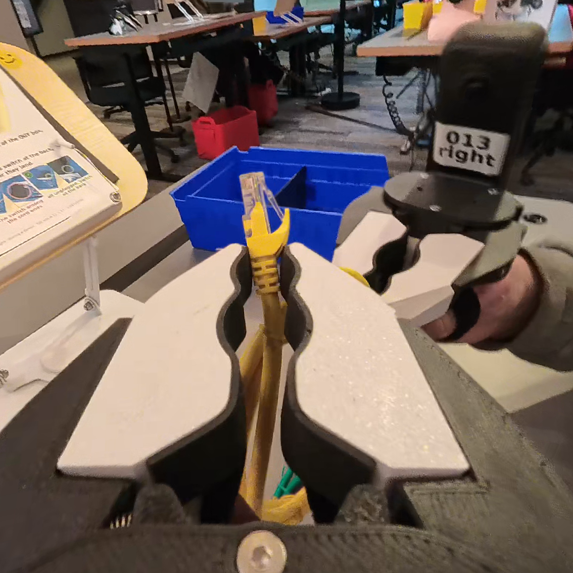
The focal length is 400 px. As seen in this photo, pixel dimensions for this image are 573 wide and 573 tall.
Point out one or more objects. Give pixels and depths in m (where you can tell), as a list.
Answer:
- blue bin [309, 213]: 0.515 m
- yellow ethernet cord [267, 321]

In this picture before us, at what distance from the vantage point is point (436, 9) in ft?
6.309

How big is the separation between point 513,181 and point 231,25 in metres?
2.106

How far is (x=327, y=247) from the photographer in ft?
1.794

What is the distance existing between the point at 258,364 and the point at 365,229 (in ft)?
0.369

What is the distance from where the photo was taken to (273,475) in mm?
351

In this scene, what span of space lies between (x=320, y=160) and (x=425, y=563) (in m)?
0.690

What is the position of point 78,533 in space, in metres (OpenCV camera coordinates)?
(-0.029, 0.034, 0.054)

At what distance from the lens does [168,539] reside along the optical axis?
0.050 m

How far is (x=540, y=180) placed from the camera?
7.629 ft

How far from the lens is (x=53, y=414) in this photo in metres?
0.069

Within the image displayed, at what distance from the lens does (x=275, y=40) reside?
3312 millimetres

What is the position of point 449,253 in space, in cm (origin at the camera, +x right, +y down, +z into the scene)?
(7.9, -1.7, 20.1)

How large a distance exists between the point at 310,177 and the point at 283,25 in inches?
132.79

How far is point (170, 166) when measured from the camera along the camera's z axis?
9.613ft
